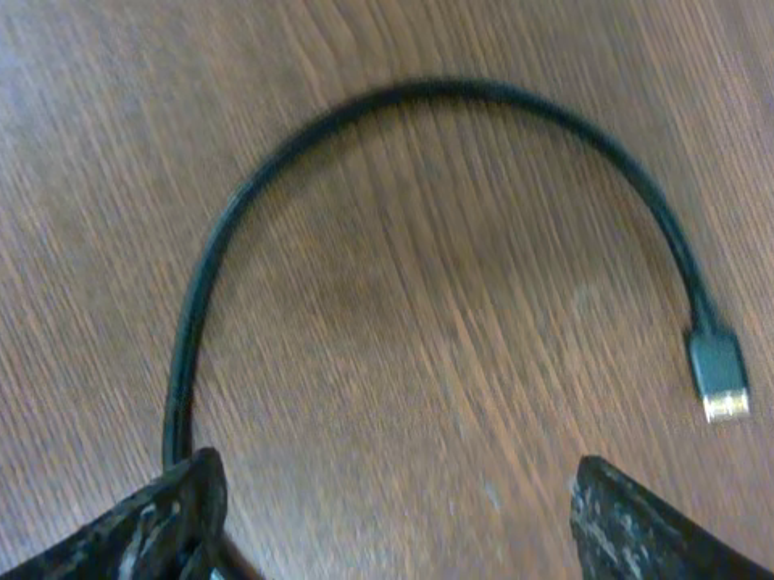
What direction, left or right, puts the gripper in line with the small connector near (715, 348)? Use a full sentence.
To line up with the small connector near (715, 348), the gripper must shift right.

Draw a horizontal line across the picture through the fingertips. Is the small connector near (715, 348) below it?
No.

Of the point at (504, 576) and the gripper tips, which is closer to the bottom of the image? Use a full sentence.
The point at (504, 576) is closer to the bottom edge than the gripper tips.

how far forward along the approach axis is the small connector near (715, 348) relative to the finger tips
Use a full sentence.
The forward distance from the fingertips along the approach axis to the small connector near (715, 348) is 7.6cm.

